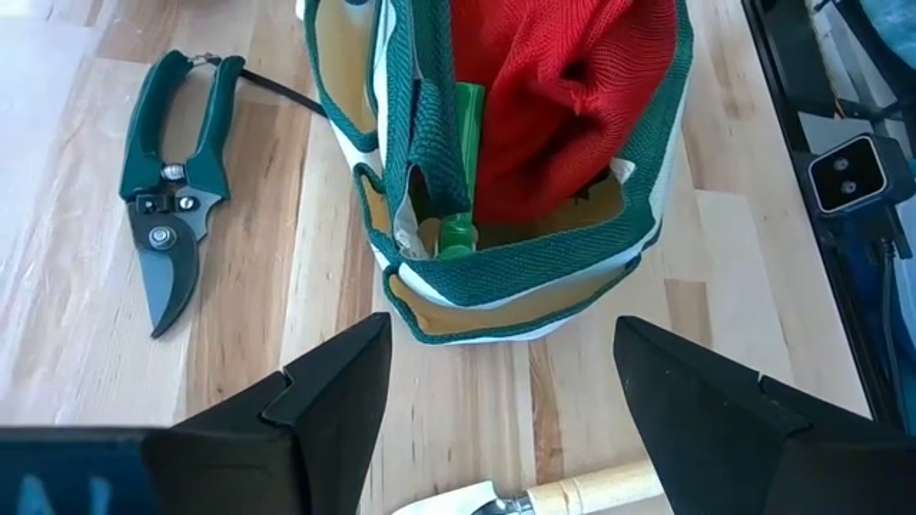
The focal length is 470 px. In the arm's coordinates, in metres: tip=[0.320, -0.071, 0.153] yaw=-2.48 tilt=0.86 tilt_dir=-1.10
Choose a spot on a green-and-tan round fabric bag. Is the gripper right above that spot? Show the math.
Green-and-tan round fabric bag: at (487, 309)
Where the gripper would land: (419, 429)
Offset right in the picture ≈ 0.005 m
Offset up in the picture ≈ 0.021 m
Picture right, in the arm's axes = (cos(yaw), sin(yaw)) = (cos(-2.48), sin(-2.48)) = (-0.789, -0.614)
Picture up, in the arm's axes = (-sin(yaw), cos(yaw)) = (0.614, -0.789)
Move = offset right × picture right + offset up × picture up = 0.005 × (-0.789, -0.614) + 0.021 × (0.614, -0.789) = (0.009, -0.020) m
Target = tip + move = (0.320, -0.071) + (0.009, -0.020) = (0.329, -0.091) m
Distance to move = √(0.009² + (-0.020)²) = 0.022 m
Lined up (within 0.02 m)? 0.022 ≥ 0.02, so no
